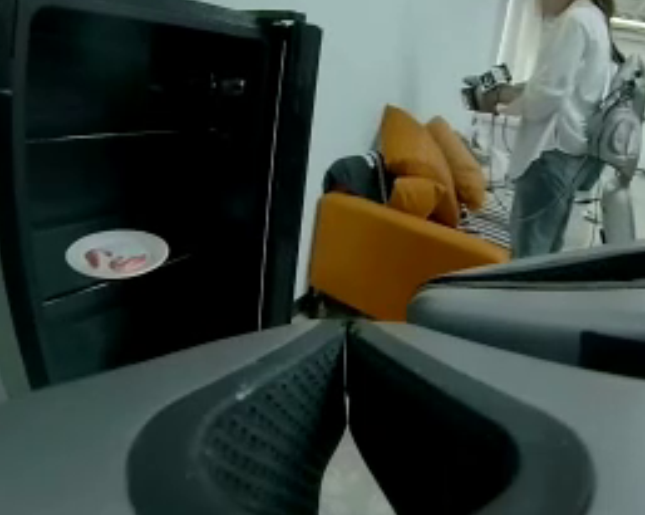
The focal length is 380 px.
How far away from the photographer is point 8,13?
0.774ft

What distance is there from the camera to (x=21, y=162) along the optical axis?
0.311m

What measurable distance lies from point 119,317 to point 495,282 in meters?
0.921

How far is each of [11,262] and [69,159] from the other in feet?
1.193

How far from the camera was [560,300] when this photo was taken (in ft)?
0.245

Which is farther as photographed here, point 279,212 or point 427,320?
point 279,212

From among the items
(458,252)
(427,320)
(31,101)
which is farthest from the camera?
(458,252)

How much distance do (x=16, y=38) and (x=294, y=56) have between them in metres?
0.360

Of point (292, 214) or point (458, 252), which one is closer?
point (292, 214)

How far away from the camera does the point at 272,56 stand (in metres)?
0.502

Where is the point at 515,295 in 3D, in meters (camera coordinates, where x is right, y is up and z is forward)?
(0.044, -0.010, 0.083)

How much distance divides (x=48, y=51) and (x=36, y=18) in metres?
0.314

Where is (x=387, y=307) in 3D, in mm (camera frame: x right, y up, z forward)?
(246, -197, 1480)

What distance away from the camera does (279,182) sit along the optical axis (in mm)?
591

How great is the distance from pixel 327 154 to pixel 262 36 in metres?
0.857

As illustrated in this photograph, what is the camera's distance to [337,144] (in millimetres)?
1368

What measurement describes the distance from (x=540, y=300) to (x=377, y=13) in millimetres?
1489

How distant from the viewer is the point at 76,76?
0.555 metres

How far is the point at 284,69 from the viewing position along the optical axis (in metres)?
0.505

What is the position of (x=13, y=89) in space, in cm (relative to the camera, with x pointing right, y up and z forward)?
(-28.7, 13.2, 27.1)

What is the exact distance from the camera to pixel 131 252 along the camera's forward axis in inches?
23.91

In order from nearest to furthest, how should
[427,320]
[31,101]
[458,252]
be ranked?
[427,320] → [31,101] → [458,252]
